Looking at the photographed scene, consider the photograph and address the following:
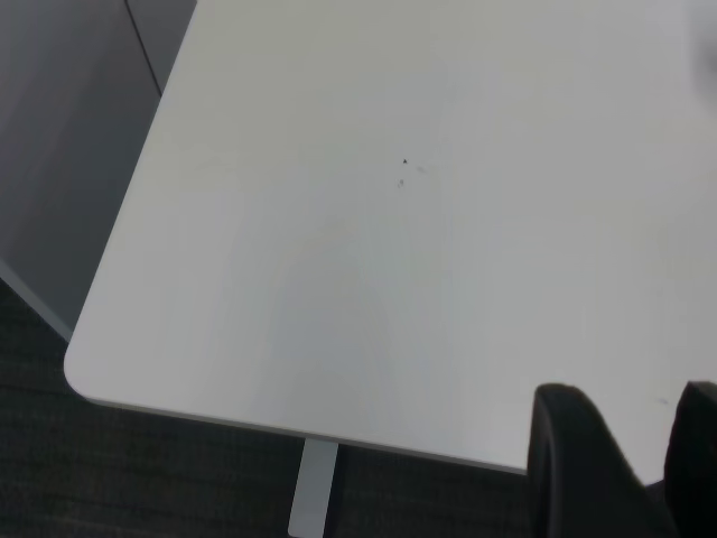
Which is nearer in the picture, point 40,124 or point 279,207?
point 279,207

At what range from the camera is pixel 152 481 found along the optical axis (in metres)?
1.161

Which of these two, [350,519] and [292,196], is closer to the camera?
[292,196]

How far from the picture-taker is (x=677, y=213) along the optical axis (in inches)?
21.53

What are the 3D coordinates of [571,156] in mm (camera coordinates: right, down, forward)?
(171, -101, 574)

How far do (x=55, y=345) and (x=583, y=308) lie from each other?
1064 mm

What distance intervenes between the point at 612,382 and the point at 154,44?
947mm

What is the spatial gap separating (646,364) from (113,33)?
0.878 m

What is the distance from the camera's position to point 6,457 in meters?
1.185

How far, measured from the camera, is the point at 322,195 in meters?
0.563

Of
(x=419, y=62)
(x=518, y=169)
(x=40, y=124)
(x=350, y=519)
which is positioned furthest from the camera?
(x=350, y=519)

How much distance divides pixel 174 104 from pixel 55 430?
2.680ft

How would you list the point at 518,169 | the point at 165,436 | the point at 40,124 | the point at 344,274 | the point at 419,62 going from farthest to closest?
1. the point at 165,436
2. the point at 40,124
3. the point at 419,62
4. the point at 518,169
5. the point at 344,274

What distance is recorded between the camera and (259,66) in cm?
62.8

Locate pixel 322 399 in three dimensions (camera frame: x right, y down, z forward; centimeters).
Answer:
(-3.1, 8.7, 48.6)

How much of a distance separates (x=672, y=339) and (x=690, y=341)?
12 mm

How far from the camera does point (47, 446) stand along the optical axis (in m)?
1.193

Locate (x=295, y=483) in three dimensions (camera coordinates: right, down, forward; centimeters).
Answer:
(-11.9, 34.5, 115.2)

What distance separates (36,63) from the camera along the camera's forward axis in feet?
2.770

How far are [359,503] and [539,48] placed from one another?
2.565 feet

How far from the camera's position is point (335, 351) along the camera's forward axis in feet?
1.646

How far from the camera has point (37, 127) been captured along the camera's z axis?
0.866m

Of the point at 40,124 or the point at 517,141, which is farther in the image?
the point at 40,124
